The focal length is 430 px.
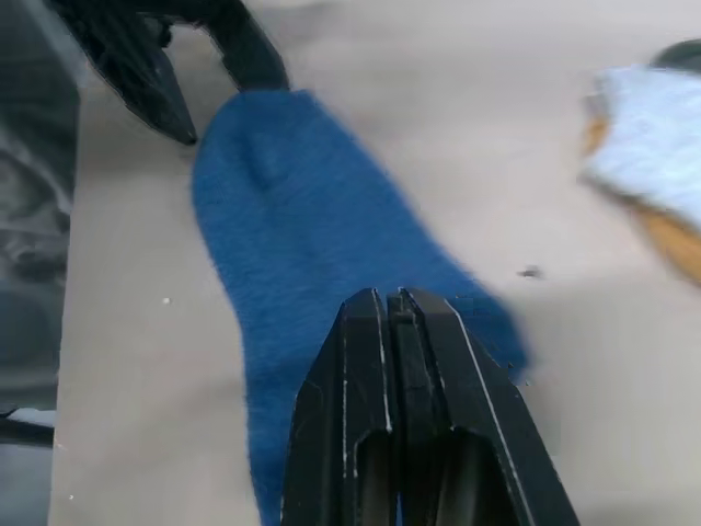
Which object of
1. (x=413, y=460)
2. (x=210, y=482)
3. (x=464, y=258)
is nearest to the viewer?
(x=413, y=460)

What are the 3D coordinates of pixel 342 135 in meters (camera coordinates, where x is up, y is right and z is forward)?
(0.059, -0.001, 0.203)

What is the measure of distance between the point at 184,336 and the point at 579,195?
17.7 centimetres

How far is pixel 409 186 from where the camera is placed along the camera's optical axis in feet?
0.620

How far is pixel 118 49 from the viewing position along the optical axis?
0.160 meters

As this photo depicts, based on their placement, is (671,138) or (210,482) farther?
(671,138)

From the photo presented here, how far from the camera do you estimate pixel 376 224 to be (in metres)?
0.178

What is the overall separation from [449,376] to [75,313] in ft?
0.513

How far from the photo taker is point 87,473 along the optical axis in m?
0.134

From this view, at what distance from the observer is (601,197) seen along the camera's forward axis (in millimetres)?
192

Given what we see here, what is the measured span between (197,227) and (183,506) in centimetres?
10.2

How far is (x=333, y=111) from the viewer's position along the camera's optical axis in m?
0.211

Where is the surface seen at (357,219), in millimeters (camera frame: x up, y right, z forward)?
(17, 5, 179)

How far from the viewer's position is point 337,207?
18.2 cm

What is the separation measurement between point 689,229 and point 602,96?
0.243 feet

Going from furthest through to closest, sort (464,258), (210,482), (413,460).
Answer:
(464,258) → (210,482) → (413,460)

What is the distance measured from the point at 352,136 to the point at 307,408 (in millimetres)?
163

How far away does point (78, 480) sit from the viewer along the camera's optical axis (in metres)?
0.134

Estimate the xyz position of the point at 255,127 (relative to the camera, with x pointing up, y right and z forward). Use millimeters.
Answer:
(63, -41, 202)

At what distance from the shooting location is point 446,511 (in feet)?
0.199

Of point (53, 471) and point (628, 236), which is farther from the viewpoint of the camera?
point (628, 236)

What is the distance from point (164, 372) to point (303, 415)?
0.107 metres
